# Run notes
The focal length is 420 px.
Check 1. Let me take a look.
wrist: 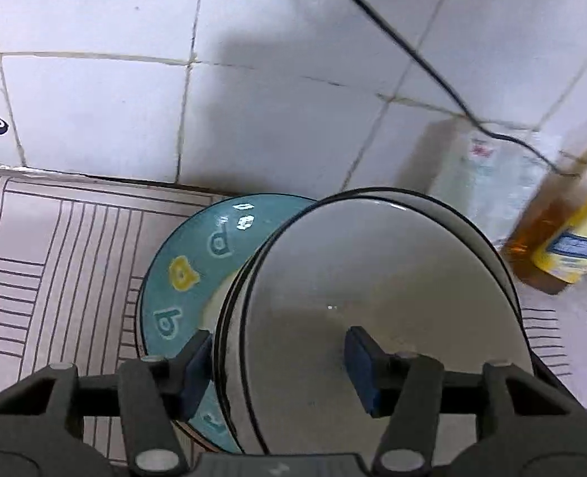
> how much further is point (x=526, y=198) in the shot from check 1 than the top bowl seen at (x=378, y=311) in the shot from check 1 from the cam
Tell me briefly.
Just about 18.8cm.
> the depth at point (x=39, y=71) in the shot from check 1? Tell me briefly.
Depth: 26.0cm.
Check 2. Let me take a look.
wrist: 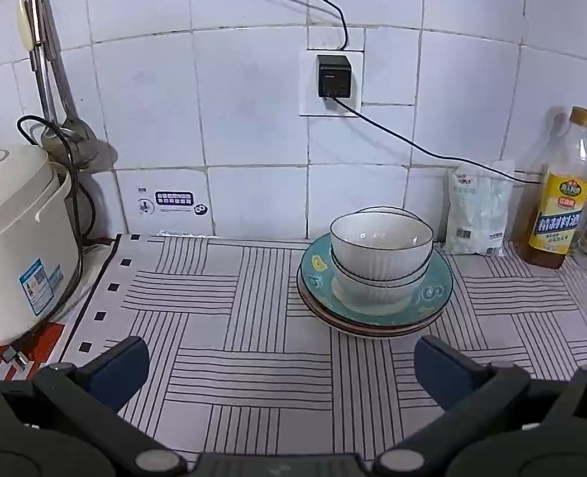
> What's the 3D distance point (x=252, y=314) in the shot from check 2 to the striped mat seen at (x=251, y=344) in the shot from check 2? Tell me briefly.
approx 5.5cm
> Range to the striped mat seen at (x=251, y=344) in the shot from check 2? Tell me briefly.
Close to 49.2cm.
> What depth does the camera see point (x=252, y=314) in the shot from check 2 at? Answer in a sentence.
That's 53.9cm.
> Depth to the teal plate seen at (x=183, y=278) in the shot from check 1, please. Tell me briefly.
Close to 28.3cm.
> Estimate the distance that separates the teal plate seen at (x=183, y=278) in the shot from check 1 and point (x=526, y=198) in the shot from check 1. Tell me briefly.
Around 31.1cm, point to point.
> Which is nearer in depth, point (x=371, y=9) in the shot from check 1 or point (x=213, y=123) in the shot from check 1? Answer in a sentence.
That's point (x=371, y=9) in the shot from check 1.
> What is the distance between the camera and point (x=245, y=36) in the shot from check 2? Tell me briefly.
Estimated at 51.4cm.
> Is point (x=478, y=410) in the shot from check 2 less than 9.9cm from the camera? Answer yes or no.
Yes.
